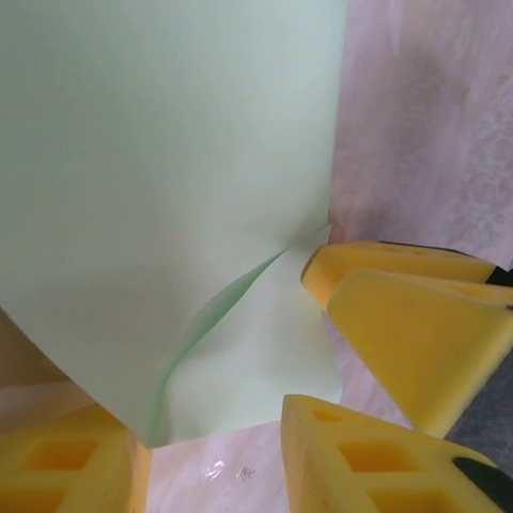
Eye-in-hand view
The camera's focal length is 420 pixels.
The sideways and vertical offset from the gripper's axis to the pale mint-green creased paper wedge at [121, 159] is 1.8 cm to the left and 5.5 cm up.
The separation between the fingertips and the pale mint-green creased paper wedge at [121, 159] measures 5.8 cm.
